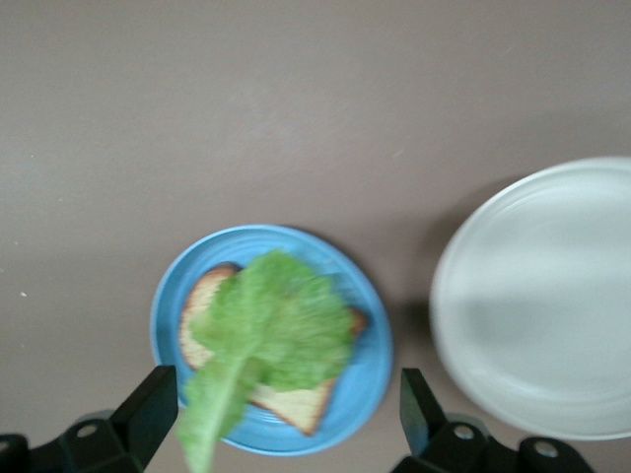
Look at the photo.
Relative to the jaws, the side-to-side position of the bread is 1.3cm to the left.
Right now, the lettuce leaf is 11.6cm from the gripper tips.
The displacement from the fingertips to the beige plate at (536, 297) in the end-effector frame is 17.1cm to the right, 0.4cm up and 11.1cm forward.
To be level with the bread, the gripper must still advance 13.4cm.
